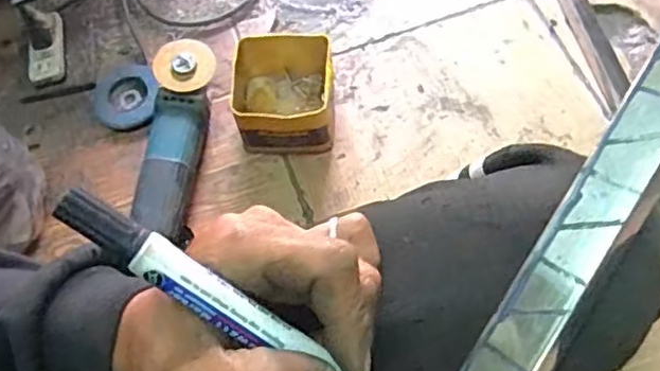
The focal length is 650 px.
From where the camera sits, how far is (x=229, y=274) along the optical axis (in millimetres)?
232

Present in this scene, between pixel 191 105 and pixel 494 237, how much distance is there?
0.577m

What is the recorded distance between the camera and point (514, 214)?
27.7 centimetres

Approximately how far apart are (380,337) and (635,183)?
0.119m

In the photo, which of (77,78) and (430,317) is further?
(77,78)

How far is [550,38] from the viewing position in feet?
2.911

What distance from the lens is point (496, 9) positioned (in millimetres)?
912

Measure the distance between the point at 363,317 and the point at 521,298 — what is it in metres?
0.064

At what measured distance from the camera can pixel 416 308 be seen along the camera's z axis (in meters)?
0.279

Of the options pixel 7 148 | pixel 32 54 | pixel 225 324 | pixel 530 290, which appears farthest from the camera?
pixel 32 54

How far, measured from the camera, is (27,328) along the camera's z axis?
28.0cm

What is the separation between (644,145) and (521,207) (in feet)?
0.178

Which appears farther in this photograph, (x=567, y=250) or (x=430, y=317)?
(x=430, y=317)

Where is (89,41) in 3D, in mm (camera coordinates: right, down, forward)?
(-334, -199, 906)

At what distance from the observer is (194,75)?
791 mm

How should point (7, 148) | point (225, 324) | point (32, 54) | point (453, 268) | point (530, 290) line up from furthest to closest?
point (32, 54) → point (7, 148) → point (453, 268) → point (530, 290) → point (225, 324)

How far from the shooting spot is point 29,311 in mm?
279

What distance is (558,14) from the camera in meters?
0.902

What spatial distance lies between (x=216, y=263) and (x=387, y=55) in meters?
0.697

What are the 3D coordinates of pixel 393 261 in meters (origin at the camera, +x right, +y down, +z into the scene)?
(0.028, 0.033, 0.287)

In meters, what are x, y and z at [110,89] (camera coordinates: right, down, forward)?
(-0.293, -0.128, 0.872)

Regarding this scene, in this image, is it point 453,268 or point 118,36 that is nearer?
point 453,268

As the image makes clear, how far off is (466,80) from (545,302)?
0.649 metres
